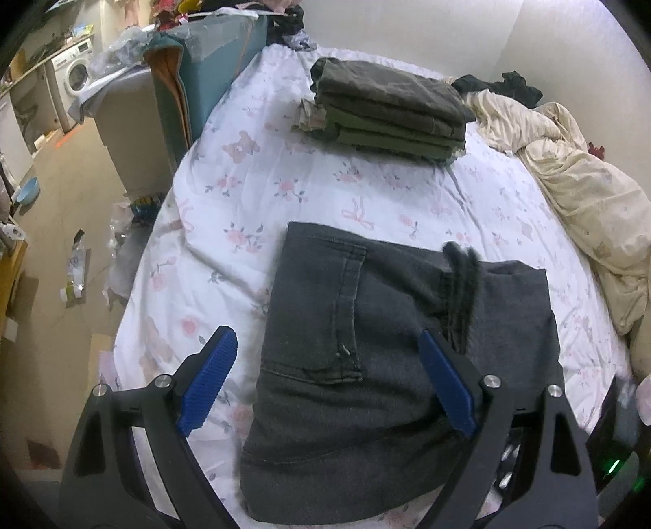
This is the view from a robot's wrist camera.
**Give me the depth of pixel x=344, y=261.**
Roughly 244 millimeters.

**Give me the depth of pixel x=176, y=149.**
Roughly 357 millimeters.

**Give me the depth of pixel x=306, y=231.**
Roughly 279 millimeters.

